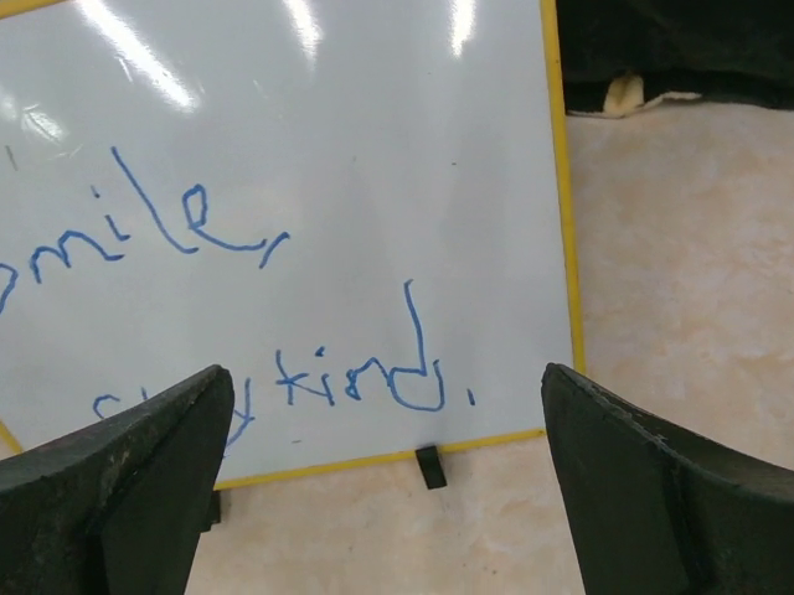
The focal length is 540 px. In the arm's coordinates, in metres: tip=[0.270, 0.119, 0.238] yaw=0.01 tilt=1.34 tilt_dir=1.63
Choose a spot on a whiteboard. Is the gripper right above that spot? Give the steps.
Whiteboard: at (199, 182)
Going straight down, the gripper lands at: (463, 485)
Gap right in the image ~ -0.100 m
Gap up in the image ~ 0.112 m
Image right, in the arm's axes = (cos(yaw), sin(yaw)) = (cos(0.01), sin(0.01)) = (1.000, 0.010)
Image up, in the arm's axes = (-sin(yaw), cos(yaw)) = (-0.010, 1.000)
Move = gap right * image right + gap up * image up = -0.100 * (1.000, 0.010) + 0.112 * (-0.010, 1.000) = (-0.101, 0.111) m
Goal = tip + move = (0.270, 0.119) + (-0.101, 0.111) = (0.169, 0.230) m
Length of the move = sqrt((-0.101)**2 + 0.111**2) = 0.150 m
Lined up (within 0.02 m)? 0.150 >= 0.02, so no
